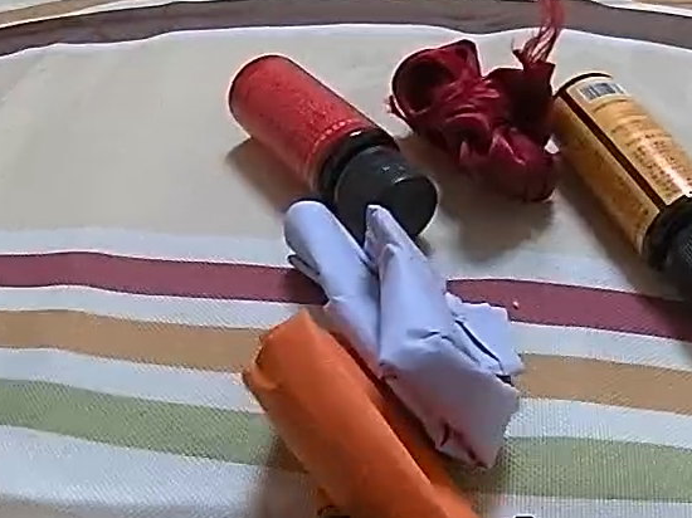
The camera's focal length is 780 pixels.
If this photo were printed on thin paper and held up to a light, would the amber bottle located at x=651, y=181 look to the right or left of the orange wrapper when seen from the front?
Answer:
right
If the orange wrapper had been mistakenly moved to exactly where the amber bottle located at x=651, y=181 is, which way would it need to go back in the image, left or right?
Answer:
left
